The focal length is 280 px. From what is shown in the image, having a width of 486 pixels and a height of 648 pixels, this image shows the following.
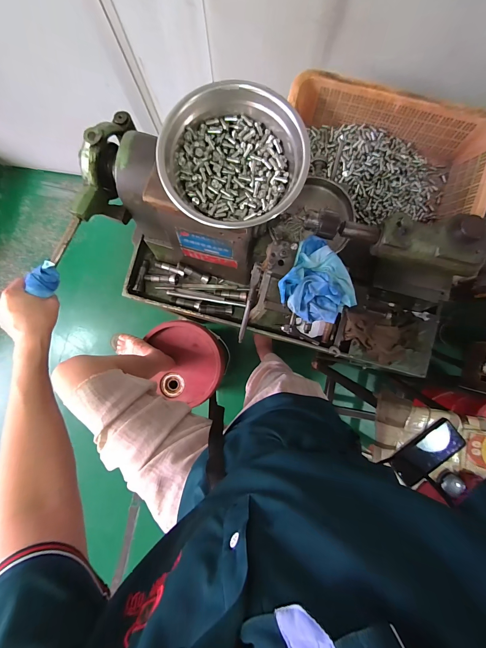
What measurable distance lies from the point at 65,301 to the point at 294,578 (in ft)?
5.202

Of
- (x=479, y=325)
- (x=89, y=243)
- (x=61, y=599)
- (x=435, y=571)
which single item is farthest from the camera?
(x=89, y=243)

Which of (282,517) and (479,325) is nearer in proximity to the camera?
(282,517)

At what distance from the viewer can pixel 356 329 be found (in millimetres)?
591

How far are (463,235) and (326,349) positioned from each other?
0.306m

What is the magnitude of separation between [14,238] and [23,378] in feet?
4.828

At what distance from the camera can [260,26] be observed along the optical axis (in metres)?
0.574

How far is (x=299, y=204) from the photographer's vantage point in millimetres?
487

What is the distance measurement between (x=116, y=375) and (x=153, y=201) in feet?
1.106

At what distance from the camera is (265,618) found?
6.26 inches

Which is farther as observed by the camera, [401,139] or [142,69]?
[142,69]

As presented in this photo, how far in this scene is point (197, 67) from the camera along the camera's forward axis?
0.693 metres

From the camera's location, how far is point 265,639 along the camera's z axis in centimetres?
15.3

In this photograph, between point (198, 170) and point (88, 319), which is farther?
point (88, 319)

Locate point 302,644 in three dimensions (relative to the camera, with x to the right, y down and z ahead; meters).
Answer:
(0.031, 0.167, 0.144)

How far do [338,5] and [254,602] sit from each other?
2.768ft

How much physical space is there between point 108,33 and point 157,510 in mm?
1067

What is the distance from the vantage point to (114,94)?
2.879ft

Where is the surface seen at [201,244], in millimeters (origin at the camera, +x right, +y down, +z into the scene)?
(-74, -140, 489)

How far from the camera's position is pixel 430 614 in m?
0.145

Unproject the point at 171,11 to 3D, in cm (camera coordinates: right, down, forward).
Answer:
(-15.2, -66.7, 59.0)

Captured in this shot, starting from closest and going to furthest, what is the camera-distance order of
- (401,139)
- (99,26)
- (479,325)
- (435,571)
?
(435,571), (401,139), (99,26), (479,325)

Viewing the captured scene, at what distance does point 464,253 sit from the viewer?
395mm
